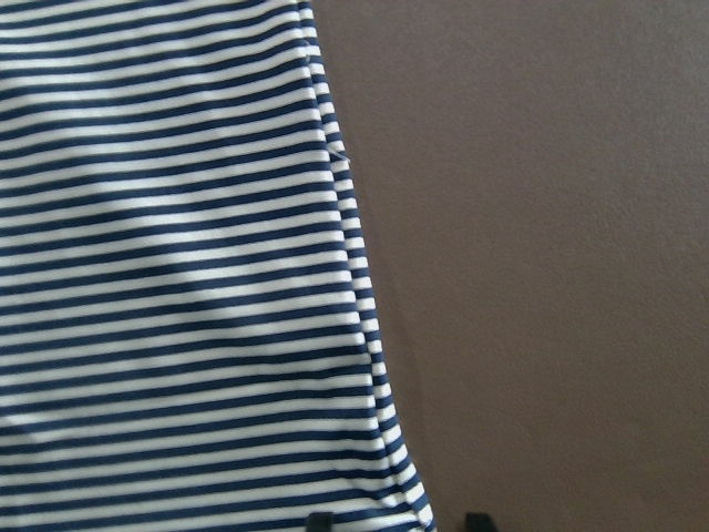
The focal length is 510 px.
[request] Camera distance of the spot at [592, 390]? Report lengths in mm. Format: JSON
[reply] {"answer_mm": 156}
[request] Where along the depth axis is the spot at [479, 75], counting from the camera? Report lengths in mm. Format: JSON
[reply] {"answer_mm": 164}
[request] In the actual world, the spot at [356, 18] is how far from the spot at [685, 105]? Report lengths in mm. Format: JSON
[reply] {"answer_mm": 108}
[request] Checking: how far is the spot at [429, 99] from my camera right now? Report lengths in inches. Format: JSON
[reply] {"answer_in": 6.5}
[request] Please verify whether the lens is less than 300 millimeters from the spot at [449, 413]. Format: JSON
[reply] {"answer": true}
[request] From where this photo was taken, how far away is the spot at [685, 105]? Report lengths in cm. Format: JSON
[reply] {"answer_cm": 16.1}
